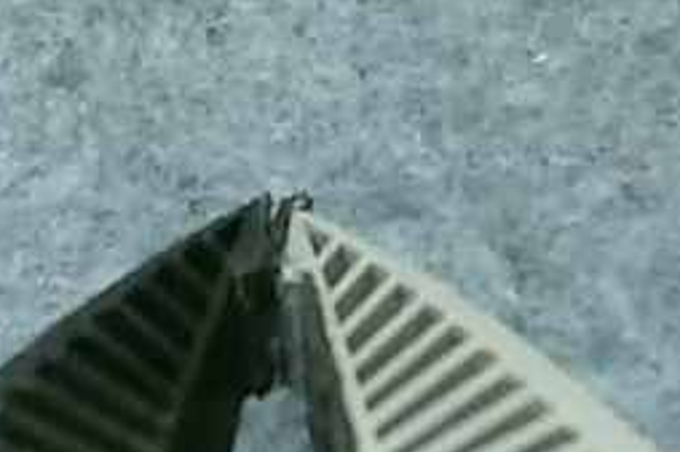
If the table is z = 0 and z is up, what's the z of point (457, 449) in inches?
It's 1.5 inches up.

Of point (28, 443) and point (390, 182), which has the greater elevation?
Point (28, 443) is higher.

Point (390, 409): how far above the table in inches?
It's 1.3 inches up.

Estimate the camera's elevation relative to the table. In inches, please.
The camera is at 5.2 inches.

